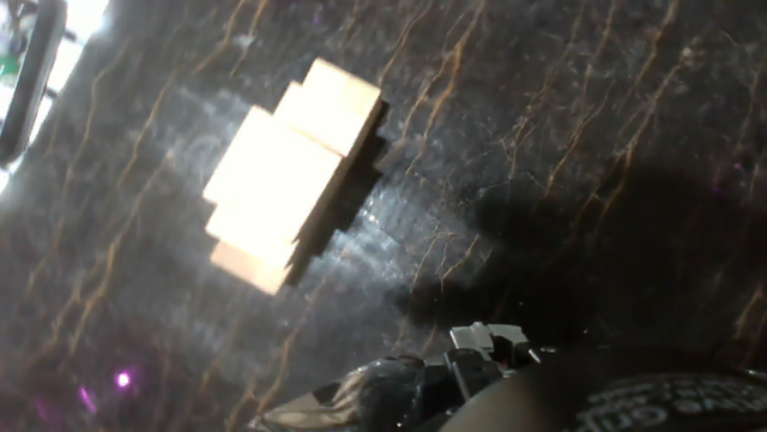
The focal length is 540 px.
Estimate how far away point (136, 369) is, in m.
0.406
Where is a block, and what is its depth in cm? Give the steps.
Pixel: (237, 263)
Endpoints: (212, 253), (281, 282)
Span in pixels = sqrt((281 - 212)^2 + (282 - 253)^2) = 75 px
Actual span ≈ 4.9 cm
Distance from the camera = focal length * actual span / span in pixels = 540 * 4.9 / 75 = 35.3 cm
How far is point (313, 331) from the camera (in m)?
0.408
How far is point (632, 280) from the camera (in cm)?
41.2
